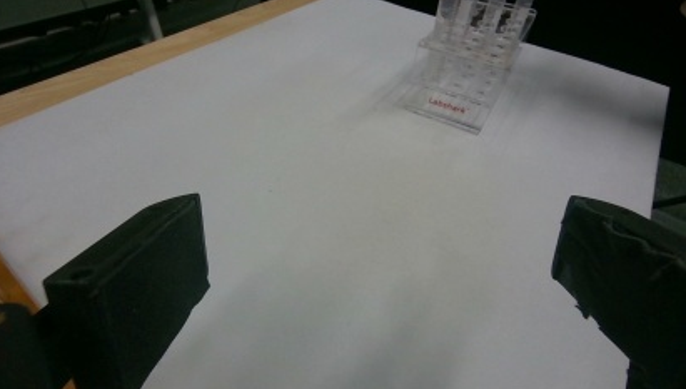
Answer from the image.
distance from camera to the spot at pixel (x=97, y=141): 12.6 inches
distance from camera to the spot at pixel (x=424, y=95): 14.3 inches
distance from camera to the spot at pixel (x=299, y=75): 16.4 inches
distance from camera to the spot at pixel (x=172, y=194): 11.1 inches
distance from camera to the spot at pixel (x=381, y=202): 11.2 inches
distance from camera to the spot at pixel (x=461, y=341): 8.3 inches
